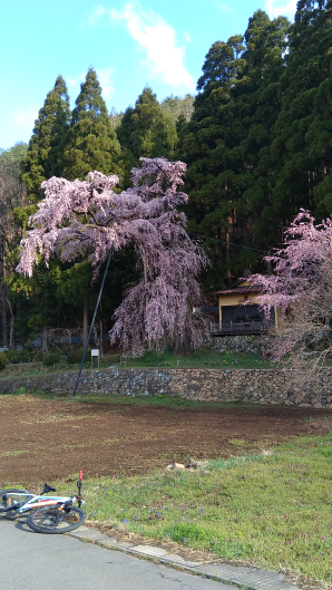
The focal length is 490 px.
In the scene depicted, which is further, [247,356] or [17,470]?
[247,356]

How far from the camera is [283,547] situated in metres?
3.99

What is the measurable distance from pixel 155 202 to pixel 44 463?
15.3 metres

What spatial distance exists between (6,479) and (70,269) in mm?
18943

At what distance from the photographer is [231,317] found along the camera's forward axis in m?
23.2

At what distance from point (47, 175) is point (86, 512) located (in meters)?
28.5

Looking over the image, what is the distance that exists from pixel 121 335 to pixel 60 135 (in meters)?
15.7

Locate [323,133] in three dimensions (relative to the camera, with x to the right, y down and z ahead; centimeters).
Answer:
(600, -615, 1844)

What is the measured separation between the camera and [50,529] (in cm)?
472

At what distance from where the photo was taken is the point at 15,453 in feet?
31.1

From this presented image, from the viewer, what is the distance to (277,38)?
26314mm

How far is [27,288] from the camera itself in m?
28.5

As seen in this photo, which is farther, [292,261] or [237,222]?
[237,222]

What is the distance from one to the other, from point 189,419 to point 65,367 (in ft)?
42.8

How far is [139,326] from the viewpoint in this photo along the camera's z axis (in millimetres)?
21858

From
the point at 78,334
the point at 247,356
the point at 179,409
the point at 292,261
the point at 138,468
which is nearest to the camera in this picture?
the point at 138,468

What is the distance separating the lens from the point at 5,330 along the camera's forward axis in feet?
113

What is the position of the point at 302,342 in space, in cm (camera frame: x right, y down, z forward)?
(366, 128, 1320)

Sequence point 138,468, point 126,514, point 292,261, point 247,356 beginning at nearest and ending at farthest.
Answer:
point 126,514
point 138,468
point 292,261
point 247,356

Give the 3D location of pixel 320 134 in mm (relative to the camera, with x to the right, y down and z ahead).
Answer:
(5926, -6162, 18592)

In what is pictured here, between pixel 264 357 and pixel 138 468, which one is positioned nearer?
pixel 138 468

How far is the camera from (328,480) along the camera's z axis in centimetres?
627

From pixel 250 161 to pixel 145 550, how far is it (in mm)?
23009
